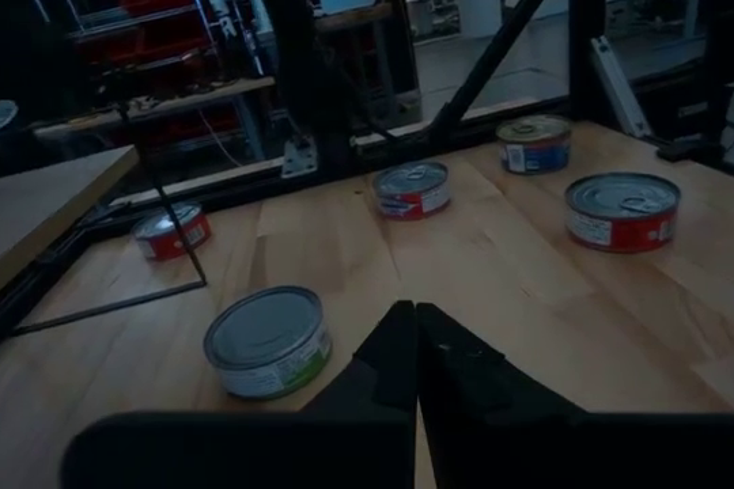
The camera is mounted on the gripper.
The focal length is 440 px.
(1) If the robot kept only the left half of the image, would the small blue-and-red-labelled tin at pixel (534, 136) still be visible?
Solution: no
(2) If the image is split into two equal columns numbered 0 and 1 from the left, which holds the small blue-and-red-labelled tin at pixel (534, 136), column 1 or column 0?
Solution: column 1
